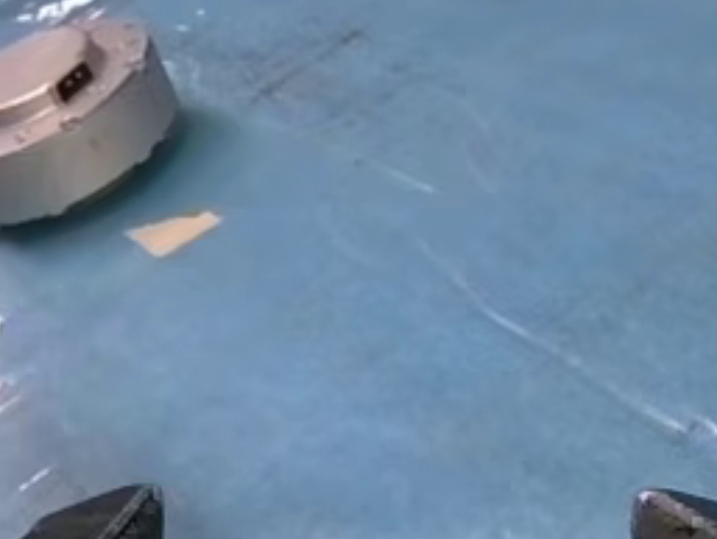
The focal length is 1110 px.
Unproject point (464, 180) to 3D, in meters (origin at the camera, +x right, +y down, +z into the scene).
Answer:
(0.031, -0.025, 0.334)

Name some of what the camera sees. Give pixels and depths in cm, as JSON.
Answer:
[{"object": "small pale scrap", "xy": [174, 233], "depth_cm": 36.6}, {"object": "lid", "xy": [46, 76], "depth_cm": 36.0}]

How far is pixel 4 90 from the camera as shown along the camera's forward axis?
36.3 centimetres

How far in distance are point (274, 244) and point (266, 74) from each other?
0.368ft

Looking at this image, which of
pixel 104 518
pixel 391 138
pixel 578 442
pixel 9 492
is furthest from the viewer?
pixel 391 138

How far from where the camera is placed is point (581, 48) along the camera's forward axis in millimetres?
370

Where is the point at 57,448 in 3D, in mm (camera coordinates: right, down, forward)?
(-82, 49, 295)

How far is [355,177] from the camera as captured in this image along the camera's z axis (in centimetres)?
35.5

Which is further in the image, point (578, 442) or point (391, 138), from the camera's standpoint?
point (391, 138)

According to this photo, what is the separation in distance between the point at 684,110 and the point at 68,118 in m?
0.184

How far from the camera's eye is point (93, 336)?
0.333 m

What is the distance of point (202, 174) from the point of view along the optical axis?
390 mm

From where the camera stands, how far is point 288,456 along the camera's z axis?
26.5cm

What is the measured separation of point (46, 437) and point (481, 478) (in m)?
0.129

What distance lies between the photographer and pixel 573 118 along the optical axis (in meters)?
0.341

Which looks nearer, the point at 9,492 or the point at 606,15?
the point at 9,492

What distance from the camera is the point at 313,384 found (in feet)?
0.931
